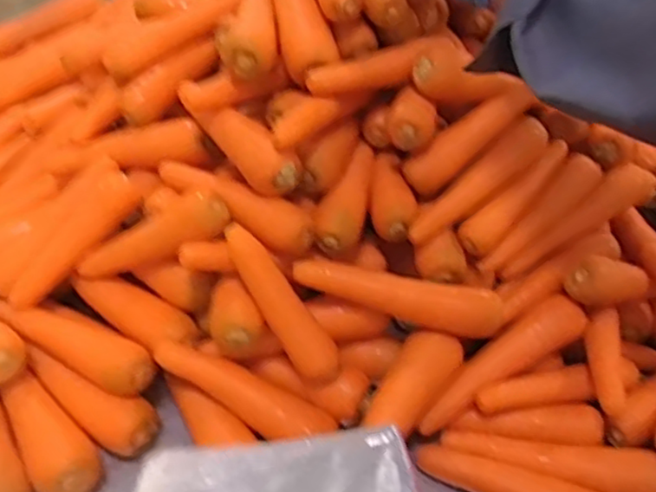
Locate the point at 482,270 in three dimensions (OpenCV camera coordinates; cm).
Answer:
(15.8, 2.5, 67.1)

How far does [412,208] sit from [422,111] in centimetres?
9.7

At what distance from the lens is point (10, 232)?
687 mm

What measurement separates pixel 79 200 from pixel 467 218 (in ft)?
1.252

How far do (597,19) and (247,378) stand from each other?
0.424 metres

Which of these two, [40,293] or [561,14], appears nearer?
[561,14]

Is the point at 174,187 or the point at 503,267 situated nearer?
the point at 174,187

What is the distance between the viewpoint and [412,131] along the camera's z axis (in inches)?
25.17

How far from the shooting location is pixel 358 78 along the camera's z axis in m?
0.642

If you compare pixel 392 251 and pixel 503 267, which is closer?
pixel 392 251

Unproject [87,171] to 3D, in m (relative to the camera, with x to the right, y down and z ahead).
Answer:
(-0.235, -0.074, 0.678)

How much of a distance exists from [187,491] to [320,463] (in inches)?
4.01

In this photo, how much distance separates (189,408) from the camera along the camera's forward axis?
2.083 feet

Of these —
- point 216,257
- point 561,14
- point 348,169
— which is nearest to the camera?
point 561,14

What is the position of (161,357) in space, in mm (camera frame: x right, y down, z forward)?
(-149, 100, 615)

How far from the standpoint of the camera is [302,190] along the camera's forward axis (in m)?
0.656

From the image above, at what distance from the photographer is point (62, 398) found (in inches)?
24.64

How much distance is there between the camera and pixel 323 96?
63.2cm

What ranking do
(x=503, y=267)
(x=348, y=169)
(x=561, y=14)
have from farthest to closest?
(x=503, y=267) → (x=348, y=169) → (x=561, y=14)

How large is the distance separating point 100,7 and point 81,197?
41.7 cm

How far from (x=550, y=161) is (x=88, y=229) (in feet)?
1.564

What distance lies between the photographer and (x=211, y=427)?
618 mm

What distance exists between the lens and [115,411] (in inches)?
24.17
